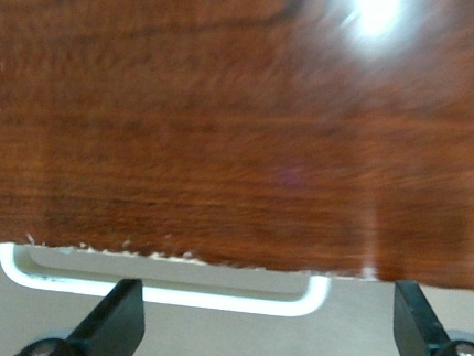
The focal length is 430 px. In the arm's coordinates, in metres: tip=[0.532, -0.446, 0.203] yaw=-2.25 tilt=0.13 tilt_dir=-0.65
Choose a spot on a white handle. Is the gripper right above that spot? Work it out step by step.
White handle: pixel (295, 302)
Where the gripper would land: (268, 302)
Gap right in the picture ≈ 0.009 m
Gap up in the picture ≈ -0.019 m
Picture right, in the arm's axes = (cos(yaw), sin(yaw)) = (cos(-2.25), sin(-2.25)) = (-0.628, -0.778)
Picture up, in the arm's axes = (-sin(yaw), cos(yaw)) = (0.778, -0.628)
Move = gap right * picture right + gap up * picture up = 0.009 * (-0.628, -0.778) + (-0.019) * (0.778, -0.628) = (-0.020, 0.005) m
New position = tip + move = (0.532, -0.446) + (-0.020, 0.005) = (0.512, -0.441) m
Length of the move = sqrt((-0.020)^2 + 0.005^2) = 0.021 m
Lined up (within 0.02 m)? 0.021 >= 0.02, so no
